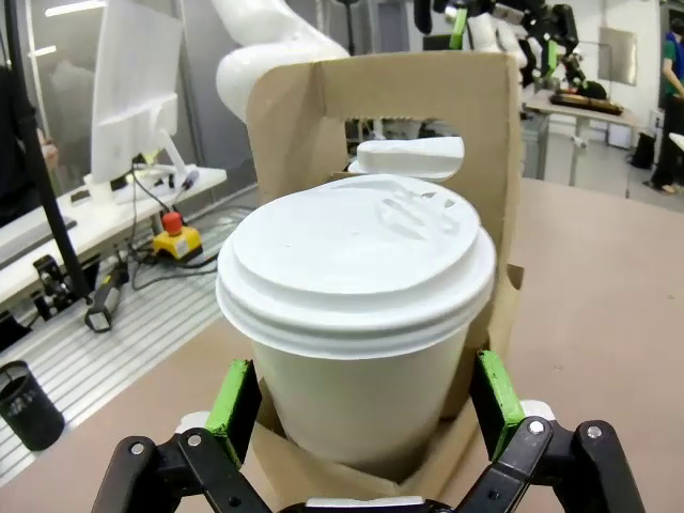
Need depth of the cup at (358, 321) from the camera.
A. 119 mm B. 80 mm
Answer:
B.
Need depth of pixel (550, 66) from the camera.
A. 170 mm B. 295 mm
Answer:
B.
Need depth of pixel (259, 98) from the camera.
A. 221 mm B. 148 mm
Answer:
B.
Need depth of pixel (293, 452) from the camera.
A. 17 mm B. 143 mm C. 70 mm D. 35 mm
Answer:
B.
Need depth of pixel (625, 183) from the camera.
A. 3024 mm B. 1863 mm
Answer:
A.
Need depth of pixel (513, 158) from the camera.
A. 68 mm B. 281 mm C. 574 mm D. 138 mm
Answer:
D.
